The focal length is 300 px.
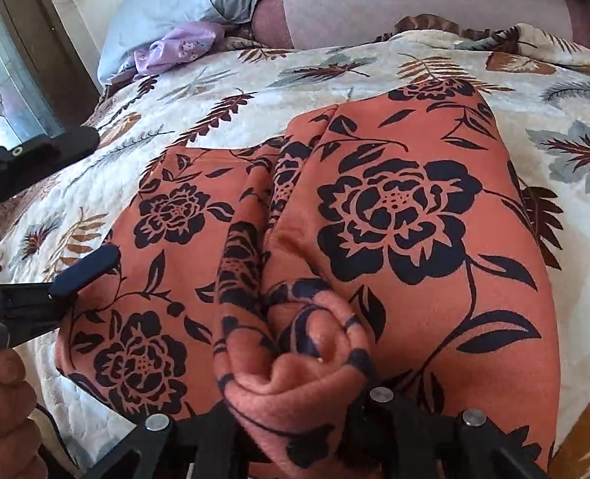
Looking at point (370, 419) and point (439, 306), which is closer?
point (370, 419)

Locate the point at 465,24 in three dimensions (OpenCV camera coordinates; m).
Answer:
(0.300, -0.400, 0.376)

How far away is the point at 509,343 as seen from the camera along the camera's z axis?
3.18 inches

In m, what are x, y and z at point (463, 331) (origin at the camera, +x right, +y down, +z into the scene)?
(0.059, 0.032, 0.089)

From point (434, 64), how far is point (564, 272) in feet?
1.172

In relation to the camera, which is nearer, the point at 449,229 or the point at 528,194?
the point at 449,229

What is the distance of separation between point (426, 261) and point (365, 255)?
0.025 m

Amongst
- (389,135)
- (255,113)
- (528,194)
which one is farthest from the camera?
(255,113)

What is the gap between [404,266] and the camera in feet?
0.359

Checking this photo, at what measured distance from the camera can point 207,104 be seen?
0.414m

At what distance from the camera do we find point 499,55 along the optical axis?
354 mm

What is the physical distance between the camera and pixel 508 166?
124 mm

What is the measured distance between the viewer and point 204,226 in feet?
0.669

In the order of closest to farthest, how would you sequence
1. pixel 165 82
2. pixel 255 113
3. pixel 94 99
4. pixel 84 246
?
pixel 84 246, pixel 255 113, pixel 165 82, pixel 94 99

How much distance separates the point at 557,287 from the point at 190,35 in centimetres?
74.0

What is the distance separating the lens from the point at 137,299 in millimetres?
176

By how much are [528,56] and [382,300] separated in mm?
577

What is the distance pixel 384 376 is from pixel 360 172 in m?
0.096

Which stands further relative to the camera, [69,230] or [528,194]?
[69,230]

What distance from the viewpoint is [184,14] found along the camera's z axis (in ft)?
1.771

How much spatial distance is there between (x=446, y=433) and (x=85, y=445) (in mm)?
237

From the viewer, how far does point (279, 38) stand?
54.5 cm

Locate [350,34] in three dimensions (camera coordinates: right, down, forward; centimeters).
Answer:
(10.5, -41.4, 49.3)
